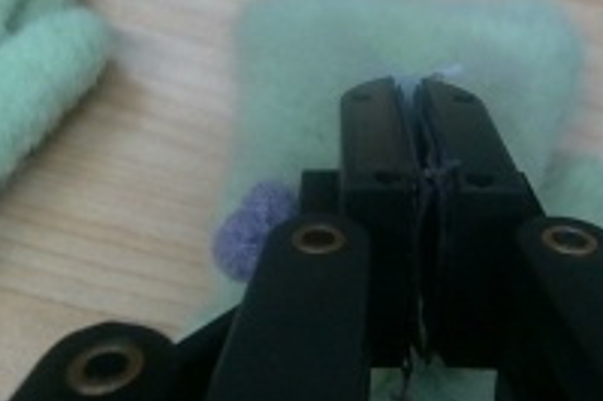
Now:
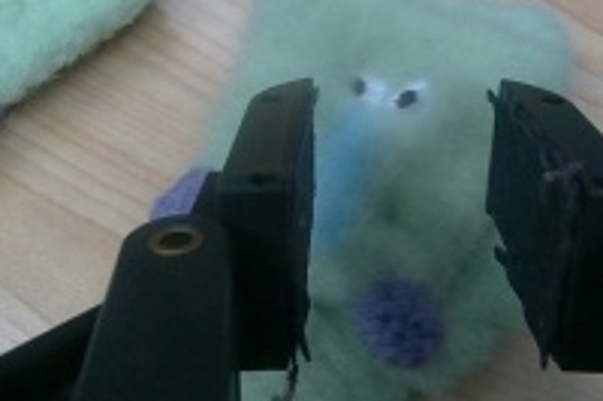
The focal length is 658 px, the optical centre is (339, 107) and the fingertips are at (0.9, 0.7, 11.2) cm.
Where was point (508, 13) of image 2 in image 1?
[491, 0]
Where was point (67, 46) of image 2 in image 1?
[31, 127]
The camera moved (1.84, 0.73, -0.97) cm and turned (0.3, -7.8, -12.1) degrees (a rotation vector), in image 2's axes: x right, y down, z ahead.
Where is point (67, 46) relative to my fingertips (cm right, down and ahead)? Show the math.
Same point in image 1: (31, 127)
Lens distortion: small
With the camera's turn undone = (31, 127) rotated by (-0.3, 7.8, 12.1) degrees = (136, 77)
Disparity in x = 136 - 67 = 69 px
Pixels from centre = 136 - 339 = -203 px
Depth = (focal length · move right - pixels from centre · move ahead) / disparity = (658 · 1.84 - (-203) · (-0.97)) / 69 = (1210.72 - 196.91) / 69 = 1013.81 / 69 = 14.7 cm
Right of the camera = (x - centre x) · depth / focal length = (67 - 339) · 14.7 / 658 = -6.1 cm
Down from the camera = (y - centre y) · depth / focal length = (46 - 107) · 14.7 / 658 = -1.4 cm
From the fingertips = (right, down, depth) - fingertips = (-6.1, -1.4, 14.7) - (0.9, 0.7, 11.2) = (-7.0, -2.1, 3.5) cm
Between the fingers? no
